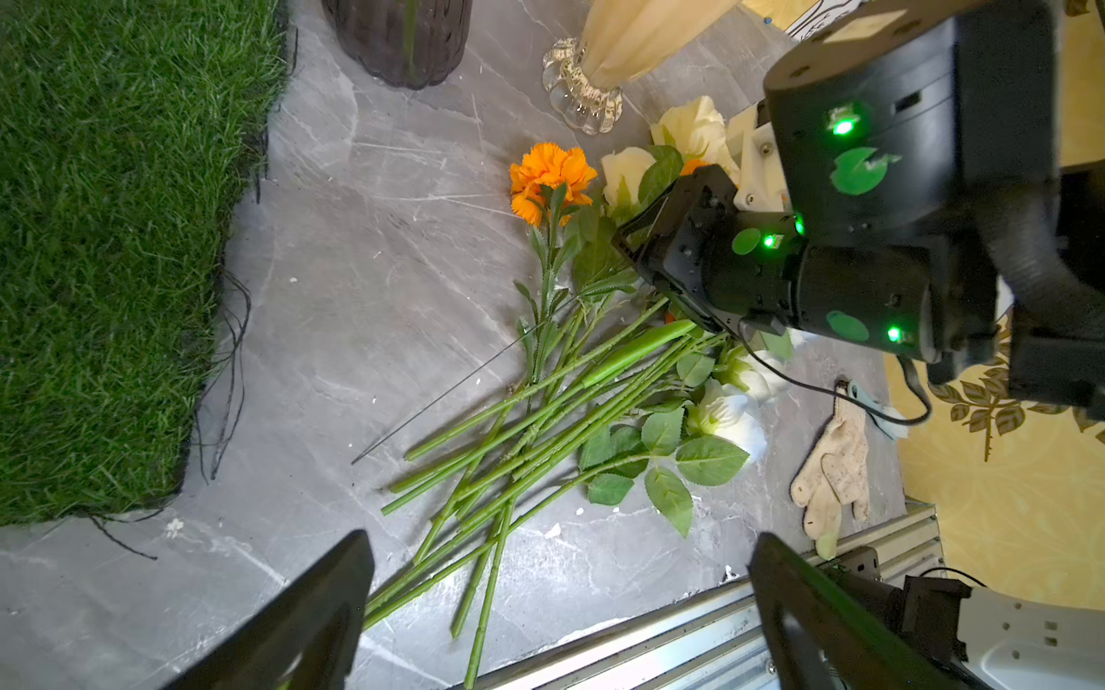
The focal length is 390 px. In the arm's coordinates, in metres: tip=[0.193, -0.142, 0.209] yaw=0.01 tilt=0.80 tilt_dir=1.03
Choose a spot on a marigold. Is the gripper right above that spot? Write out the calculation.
Marigold: at (553, 179)
Going straight down, the gripper lands at: (419, 461)
Gap right in the image ≈ 0.085 m
Gap up in the image ≈ 0.204 m
Image right, in the arm's axes = (cos(yaw), sin(yaw)) = (cos(0.01), sin(0.01)) = (1.000, 0.010)
Image up, in the arm's axes = (-sin(yaw), cos(yaw)) = (-0.010, 1.000)
Move = gap right × image right + gap up × image up = 0.085 × (1.000, 0.010) + 0.204 × (-0.010, 1.000) = (0.083, 0.205) m
Target = tip + move = (0.193, -0.142) + (0.083, 0.205) = (0.276, 0.063) m
Length of the move = √(0.083² + 0.205²) = 0.221 m
Lined up (within 0.02 m)? 0.221 ≥ 0.02, so no
